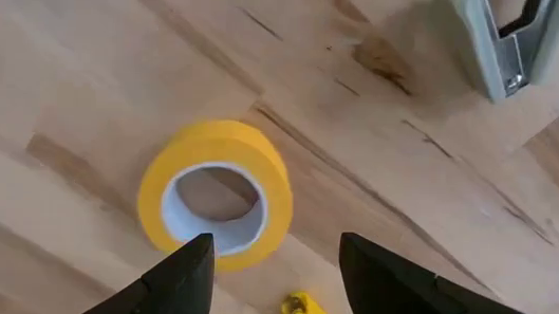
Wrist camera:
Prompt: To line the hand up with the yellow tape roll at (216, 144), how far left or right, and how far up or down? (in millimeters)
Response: left 22 mm, up 27 mm

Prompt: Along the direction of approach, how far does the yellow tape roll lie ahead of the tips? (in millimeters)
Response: 26 mm

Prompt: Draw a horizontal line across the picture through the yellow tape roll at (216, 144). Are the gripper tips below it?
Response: yes

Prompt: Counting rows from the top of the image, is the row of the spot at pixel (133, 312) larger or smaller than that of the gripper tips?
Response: larger

